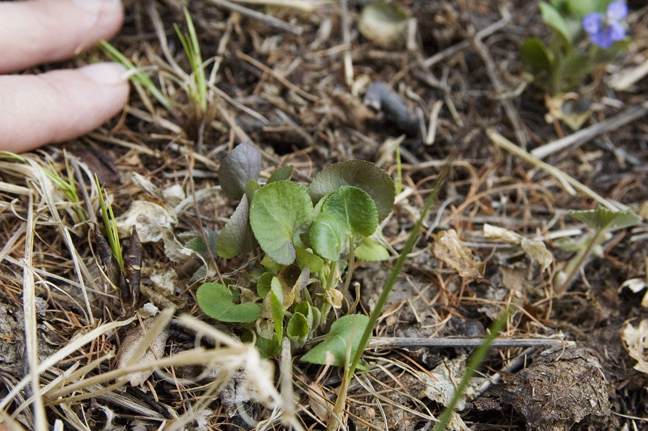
Can you see whether the blurred green plant at pixel 195,63 or the plant rosette at pixel 295,251 is farther from the camera?
the blurred green plant
what's the gap in depth from point 213,219 to point 367,120
Report lengths in cm.
roughly 3.3 cm
I want the one farther from the camera, the small stick at pixel 460,343 or point 317,61.
point 317,61
Find the real distance, not the image one, between the plant rosette at pixel 295,251 and the blurred green plant at pixel 195,63. Report lengths in cm.
roughly 6.1 cm
